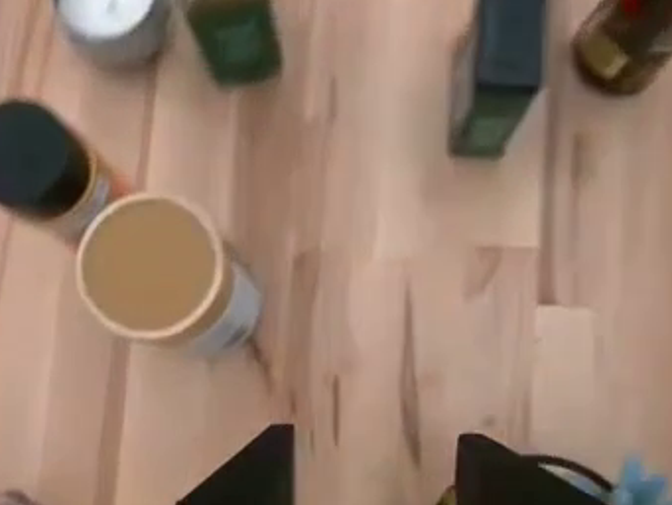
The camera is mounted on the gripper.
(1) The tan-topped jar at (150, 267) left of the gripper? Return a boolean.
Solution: true
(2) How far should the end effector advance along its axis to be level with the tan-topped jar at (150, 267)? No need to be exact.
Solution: 15 cm
